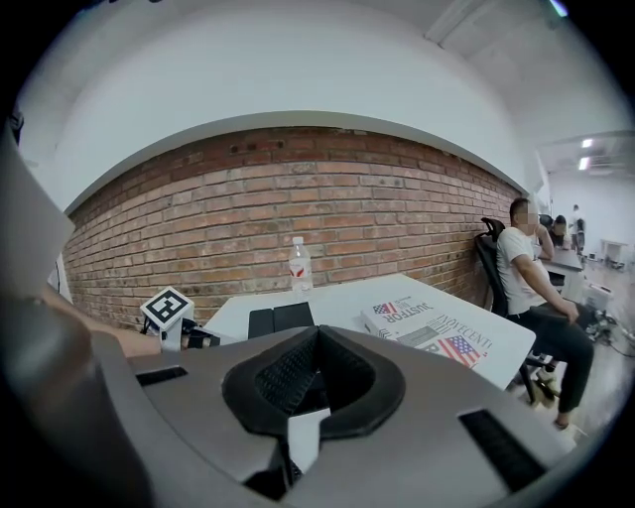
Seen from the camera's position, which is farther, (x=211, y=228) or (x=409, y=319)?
(x=211, y=228)

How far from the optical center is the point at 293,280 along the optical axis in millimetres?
473

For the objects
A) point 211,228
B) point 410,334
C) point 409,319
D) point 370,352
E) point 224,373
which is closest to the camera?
point 224,373

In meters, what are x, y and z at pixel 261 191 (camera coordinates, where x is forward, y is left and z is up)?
(0.564, 0.233, 0.245)

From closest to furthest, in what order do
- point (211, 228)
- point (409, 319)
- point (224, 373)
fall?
point (224, 373) → point (409, 319) → point (211, 228)

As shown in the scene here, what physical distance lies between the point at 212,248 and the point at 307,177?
1.629 feet

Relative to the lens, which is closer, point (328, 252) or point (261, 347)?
point (261, 347)

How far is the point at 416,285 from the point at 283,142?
814 mm

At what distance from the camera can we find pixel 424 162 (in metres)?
0.658

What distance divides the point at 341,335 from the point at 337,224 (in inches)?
22.42

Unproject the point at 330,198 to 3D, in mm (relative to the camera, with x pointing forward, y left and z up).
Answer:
(611, -50, 225)

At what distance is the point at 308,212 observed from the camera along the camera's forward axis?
60.3 centimetres

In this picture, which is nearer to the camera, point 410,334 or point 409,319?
point 410,334

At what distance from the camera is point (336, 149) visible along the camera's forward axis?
0.584m

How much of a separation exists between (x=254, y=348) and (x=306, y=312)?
0.731 ft

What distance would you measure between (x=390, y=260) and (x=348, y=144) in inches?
22.81

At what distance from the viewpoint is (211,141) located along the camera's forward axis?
1.603 feet

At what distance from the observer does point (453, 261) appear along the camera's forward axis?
0.781 m

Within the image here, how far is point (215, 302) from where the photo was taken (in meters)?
0.584

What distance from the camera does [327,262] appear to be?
0.643 metres

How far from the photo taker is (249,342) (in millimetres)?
76

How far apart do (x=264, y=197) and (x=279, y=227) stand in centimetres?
13.6

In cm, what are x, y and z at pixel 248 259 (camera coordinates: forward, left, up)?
(58.7, 29.1, -2.9)
